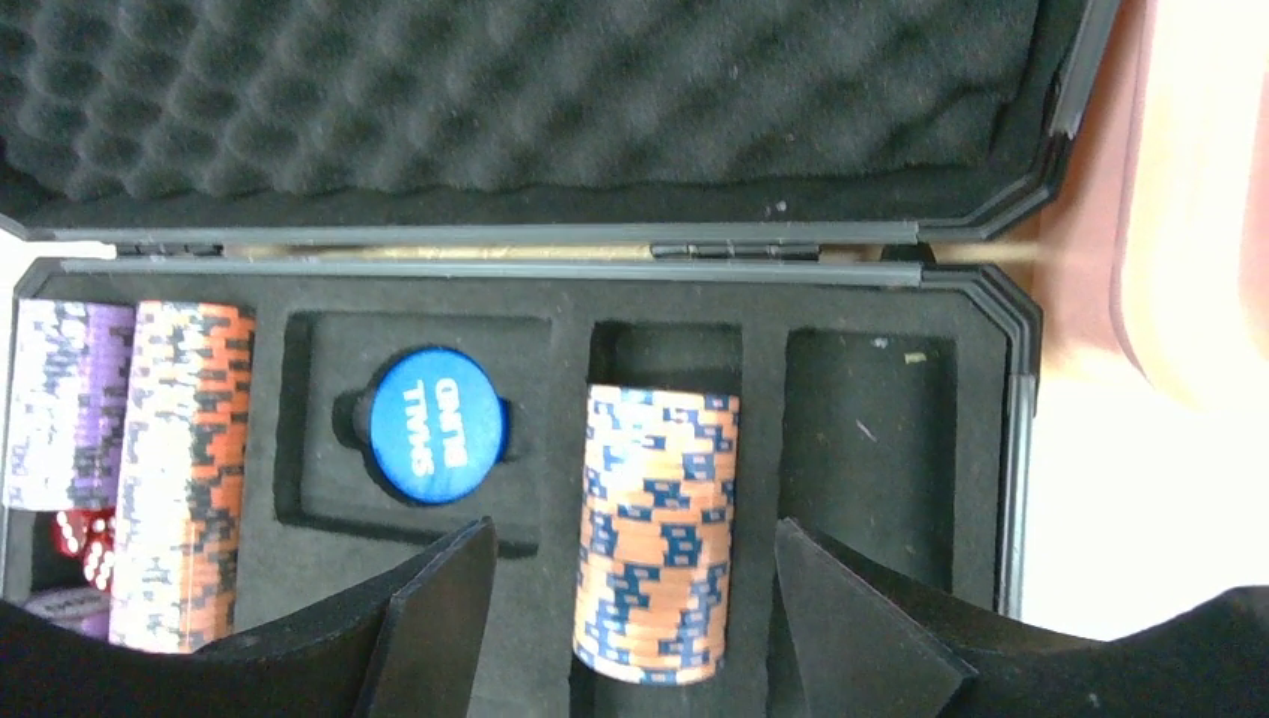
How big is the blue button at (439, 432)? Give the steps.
True span ≈ 4.9 cm
Edges: (400, 360), (472, 491)
Apparent span = sqrt((472 - 400)^2 + (491 - 360)^2) = 149 px
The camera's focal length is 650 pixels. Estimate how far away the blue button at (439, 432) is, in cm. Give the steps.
Depth = focal length * true span / apparent span = 650 * 4.9 / 149 = 21.4 cm
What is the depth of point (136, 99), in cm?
19.8
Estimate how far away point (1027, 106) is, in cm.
14.1
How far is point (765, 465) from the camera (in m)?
0.163
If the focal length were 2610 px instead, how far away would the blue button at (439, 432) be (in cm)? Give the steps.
Depth = focal length * true span / apparent span = 2610 * 4.9 / 149 = 85.8 cm
